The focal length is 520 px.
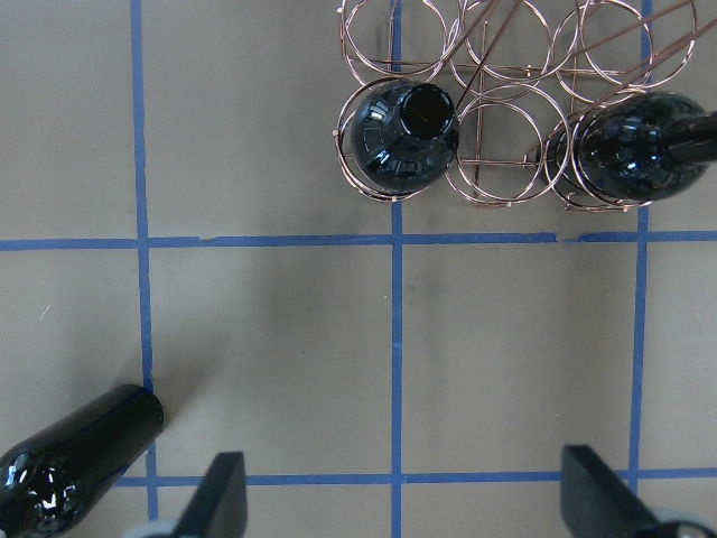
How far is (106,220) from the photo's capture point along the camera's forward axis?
49.6 cm

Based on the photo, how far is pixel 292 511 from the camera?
1.709 ft

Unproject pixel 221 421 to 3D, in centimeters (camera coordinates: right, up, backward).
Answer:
(-14.3, -15.5, -51.3)

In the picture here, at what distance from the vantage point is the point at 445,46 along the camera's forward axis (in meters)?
0.484

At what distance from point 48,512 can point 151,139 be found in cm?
32.0

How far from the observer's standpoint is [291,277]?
0.502m

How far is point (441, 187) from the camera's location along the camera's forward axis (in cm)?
49.6

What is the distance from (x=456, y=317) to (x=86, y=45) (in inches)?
17.12

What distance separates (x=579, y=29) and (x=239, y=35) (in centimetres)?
31.4

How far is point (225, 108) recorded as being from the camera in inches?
19.22

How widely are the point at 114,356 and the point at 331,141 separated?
0.298m

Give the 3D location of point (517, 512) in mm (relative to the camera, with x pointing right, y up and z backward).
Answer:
(154, -250, -523)

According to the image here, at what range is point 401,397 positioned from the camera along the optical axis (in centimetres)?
51.3

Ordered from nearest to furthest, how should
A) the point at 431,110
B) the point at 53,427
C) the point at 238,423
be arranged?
1. the point at 431,110
2. the point at 53,427
3. the point at 238,423

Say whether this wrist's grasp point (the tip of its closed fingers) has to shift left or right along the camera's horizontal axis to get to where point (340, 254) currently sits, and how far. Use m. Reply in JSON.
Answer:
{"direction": "left", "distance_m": 0.035}

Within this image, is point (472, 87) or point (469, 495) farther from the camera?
point (469, 495)

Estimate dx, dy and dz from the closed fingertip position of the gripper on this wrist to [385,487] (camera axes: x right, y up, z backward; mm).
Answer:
(10, -162, -360)

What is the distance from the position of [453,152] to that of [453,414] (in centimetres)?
28.5

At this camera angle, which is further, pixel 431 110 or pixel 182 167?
pixel 182 167

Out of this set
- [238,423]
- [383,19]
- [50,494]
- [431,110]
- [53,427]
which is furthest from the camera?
[238,423]

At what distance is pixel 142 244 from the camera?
49.8 cm

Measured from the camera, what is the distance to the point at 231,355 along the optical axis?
20.00 inches

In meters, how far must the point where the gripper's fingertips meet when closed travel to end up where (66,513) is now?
0.304

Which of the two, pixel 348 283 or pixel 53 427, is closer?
pixel 53 427

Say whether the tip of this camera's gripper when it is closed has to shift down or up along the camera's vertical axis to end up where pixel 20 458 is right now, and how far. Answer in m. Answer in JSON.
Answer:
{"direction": "down", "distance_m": 0.072}

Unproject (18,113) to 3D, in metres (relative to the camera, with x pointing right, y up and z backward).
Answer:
(-0.328, 0.144, -0.487)

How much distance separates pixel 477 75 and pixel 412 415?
334 mm
